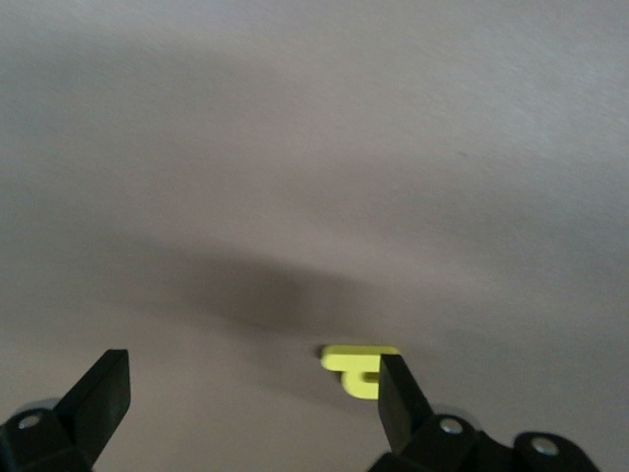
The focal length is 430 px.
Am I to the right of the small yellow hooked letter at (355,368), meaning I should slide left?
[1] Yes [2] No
[2] No
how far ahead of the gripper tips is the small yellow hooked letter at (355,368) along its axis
25 millimeters
